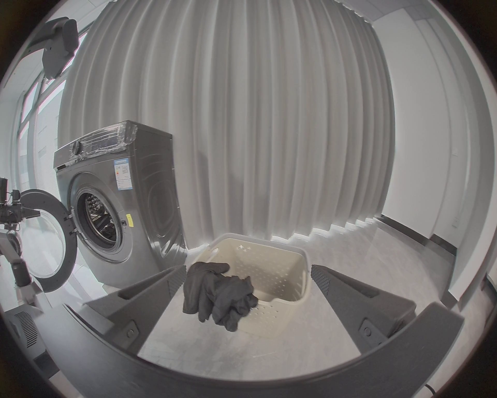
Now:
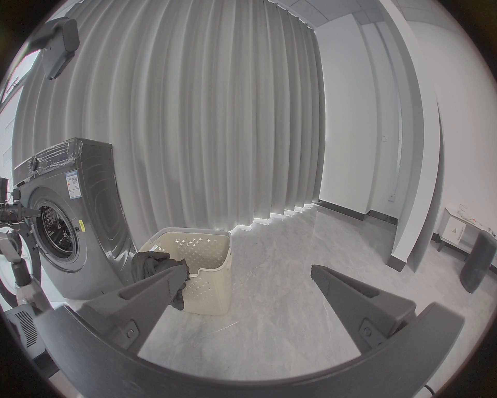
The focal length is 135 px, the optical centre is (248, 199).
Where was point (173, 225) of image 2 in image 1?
[231, 227]
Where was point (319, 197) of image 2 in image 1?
[382, 212]
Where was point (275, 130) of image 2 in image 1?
[347, 131]
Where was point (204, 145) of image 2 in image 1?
[273, 142]
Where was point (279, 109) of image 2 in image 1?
[351, 108]
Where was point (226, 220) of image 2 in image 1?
[285, 227]
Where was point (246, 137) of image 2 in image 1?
[318, 137]
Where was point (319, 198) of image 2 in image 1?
[382, 212]
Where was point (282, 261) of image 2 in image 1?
hidden
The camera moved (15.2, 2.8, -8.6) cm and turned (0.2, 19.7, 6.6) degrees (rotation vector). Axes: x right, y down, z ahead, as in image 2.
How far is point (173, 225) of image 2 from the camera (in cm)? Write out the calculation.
In image 1: (231, 227)
Lens distortion: too large to triangulate
Estimated depth ≈ 100.6 cm
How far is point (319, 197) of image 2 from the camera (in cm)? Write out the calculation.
In image 1: (382, 212)
Lens distortion: too large to triangulate
Estimated depth ≈ 191.9 cm
